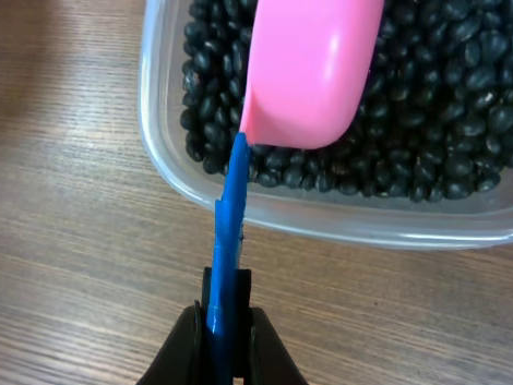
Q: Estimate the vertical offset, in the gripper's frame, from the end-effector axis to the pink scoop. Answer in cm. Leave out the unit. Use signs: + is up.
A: +4.8
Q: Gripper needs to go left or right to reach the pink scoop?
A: right
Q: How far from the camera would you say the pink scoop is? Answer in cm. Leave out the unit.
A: 12.4
